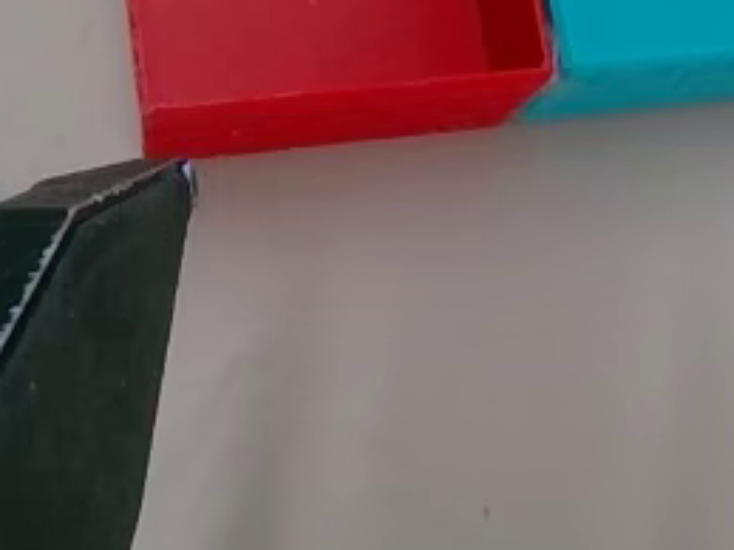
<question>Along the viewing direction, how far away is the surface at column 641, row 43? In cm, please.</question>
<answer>Close to 23.6 cm.</answer>
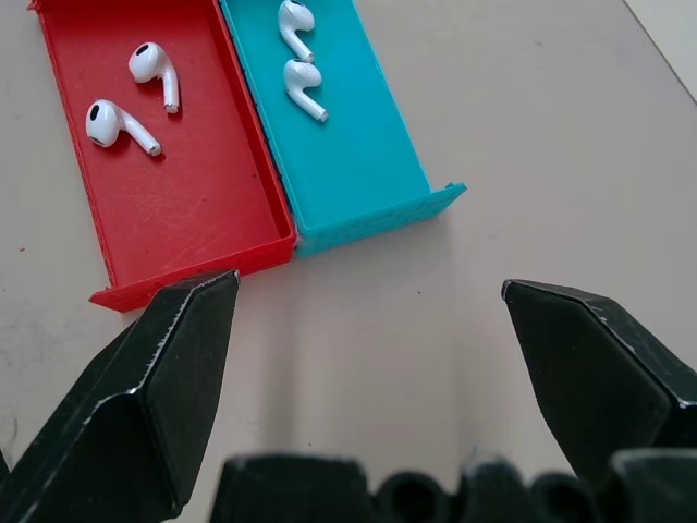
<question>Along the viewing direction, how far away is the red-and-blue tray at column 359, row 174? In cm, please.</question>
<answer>Close to 20.5 cm.</answer>
